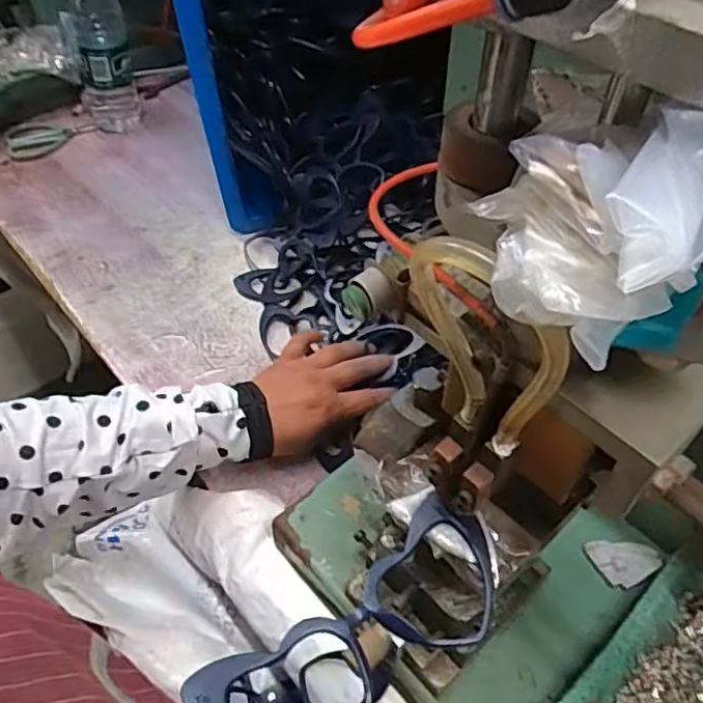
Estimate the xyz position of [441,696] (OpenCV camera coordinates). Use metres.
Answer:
(0.055, 0.211, 0.397)

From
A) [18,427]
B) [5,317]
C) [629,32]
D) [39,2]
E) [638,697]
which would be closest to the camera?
[629,32]

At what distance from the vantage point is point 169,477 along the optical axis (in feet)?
1.579

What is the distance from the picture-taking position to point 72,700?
0.288m

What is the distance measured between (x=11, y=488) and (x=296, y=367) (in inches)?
8.86

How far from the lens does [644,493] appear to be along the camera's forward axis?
0.761 feet

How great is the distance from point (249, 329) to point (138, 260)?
17.1cm

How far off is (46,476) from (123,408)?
6.9 centimetres

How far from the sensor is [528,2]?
0.470 feet

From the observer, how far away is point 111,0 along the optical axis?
75.2cm

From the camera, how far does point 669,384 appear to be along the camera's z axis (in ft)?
0.775

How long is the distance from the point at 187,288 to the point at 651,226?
0.604m

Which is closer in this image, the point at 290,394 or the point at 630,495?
the point at 630,495

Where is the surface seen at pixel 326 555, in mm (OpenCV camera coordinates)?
(-18, 144, 454)

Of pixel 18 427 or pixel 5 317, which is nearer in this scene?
pixel 18 427

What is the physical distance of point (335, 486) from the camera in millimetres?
484

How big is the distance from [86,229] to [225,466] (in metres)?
0.378

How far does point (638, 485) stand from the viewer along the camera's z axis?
23.2 centimetres

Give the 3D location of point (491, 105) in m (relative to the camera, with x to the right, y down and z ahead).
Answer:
(0.048, -0.084, 0.214)

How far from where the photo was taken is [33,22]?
33.57 inches

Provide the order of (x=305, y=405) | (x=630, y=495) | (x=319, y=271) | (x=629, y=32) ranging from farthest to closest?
1. (x=319, y=271)
2. (x=305, y=405)
3. (x=630, y=495)
4. (x=629, y=32)

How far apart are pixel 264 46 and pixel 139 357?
348 millimetres

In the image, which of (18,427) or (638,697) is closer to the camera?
(638,697)
